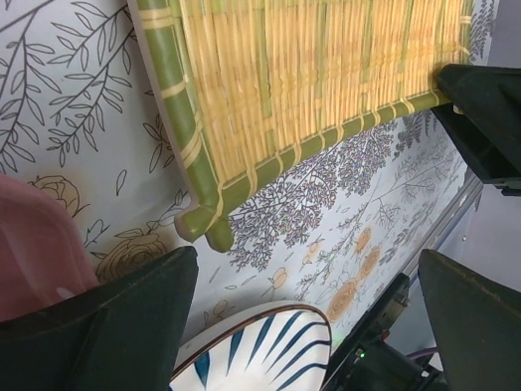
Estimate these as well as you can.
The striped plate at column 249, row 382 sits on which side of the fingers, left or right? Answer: Left
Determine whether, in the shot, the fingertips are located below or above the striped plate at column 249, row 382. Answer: Above
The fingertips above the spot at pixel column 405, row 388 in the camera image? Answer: Yes
